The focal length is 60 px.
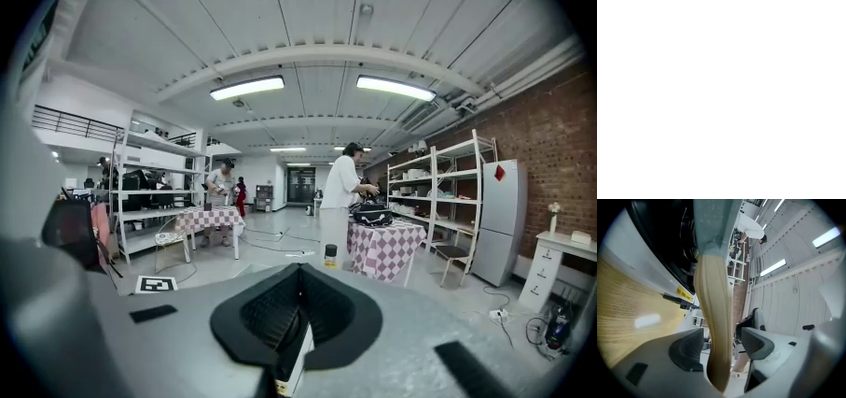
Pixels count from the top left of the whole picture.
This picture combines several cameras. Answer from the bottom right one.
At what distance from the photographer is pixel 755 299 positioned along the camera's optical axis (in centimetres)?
282.9

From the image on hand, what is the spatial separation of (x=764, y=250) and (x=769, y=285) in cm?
201.7

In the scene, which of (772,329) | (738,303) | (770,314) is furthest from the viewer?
(738,303)

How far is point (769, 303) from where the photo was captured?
6.240 ft

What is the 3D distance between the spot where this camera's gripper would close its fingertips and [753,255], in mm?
4855

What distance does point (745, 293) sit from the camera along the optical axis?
3.143 meters

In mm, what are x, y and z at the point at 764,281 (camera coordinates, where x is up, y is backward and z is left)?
(721, -2082, -1778)

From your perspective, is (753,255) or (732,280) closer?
(732,280)

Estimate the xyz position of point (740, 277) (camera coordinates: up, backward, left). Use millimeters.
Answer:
(998, -2712, -882)

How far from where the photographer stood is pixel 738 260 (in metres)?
2.558

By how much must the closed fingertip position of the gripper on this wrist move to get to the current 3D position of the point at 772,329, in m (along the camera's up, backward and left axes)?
(-0.983, -1.368, -1.673)

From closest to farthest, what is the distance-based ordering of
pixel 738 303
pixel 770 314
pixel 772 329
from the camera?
pixel 772 329 → pixel 770 314 → pixel 738 303

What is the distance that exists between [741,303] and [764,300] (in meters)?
1.170

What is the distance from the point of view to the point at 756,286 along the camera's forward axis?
8.835 feet

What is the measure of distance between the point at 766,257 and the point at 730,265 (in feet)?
6.334

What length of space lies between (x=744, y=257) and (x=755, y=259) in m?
0.748

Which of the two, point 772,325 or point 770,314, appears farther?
point 770,314

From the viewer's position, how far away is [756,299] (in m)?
2.712

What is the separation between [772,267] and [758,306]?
1.753 meters

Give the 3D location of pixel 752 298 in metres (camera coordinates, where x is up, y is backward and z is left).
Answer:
(-0.040, -3.052, -1.701)

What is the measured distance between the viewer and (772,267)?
1.470m

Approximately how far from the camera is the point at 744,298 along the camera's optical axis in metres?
3.107

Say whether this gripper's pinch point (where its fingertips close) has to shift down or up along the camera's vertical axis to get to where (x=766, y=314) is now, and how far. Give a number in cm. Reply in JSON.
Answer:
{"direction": "down", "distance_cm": 55.4}

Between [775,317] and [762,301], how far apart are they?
3.109 ft

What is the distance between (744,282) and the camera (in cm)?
317.9
